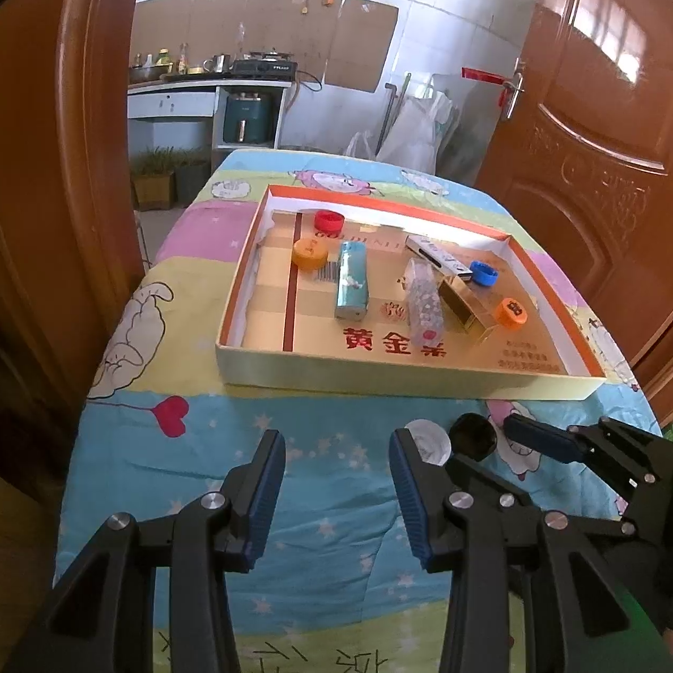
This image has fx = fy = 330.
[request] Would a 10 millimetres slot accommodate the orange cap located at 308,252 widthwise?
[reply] no
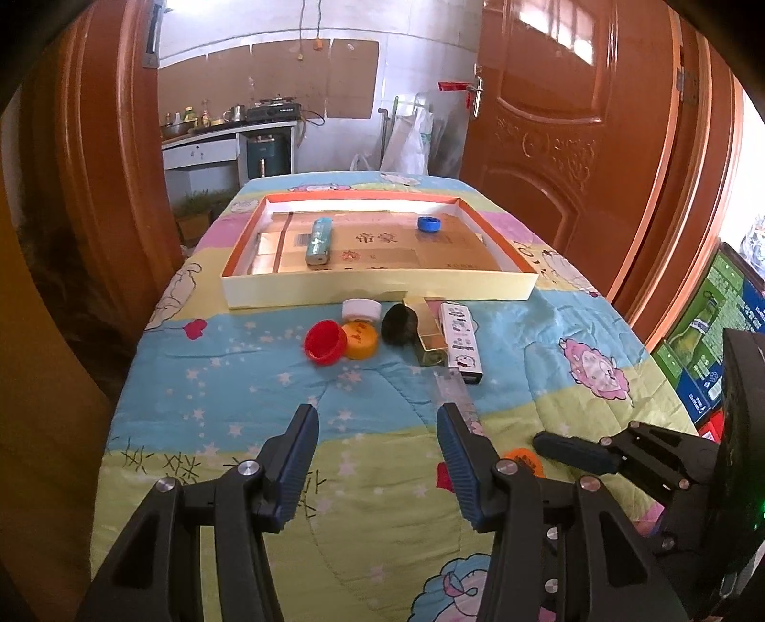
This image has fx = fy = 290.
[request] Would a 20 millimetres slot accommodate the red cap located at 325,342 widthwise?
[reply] no
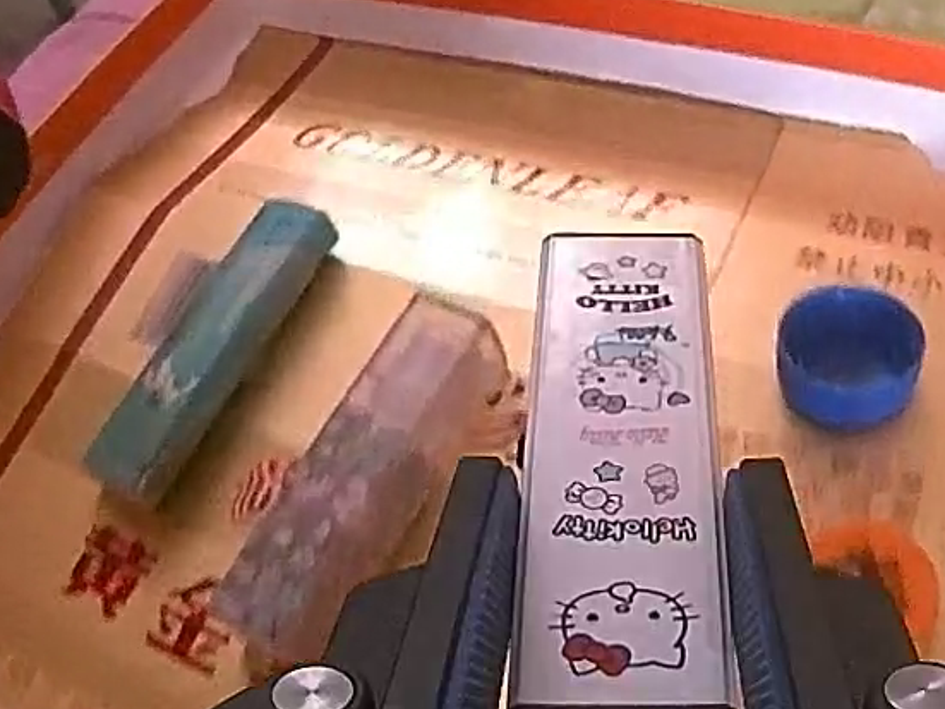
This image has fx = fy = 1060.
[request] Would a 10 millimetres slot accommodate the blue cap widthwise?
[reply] no
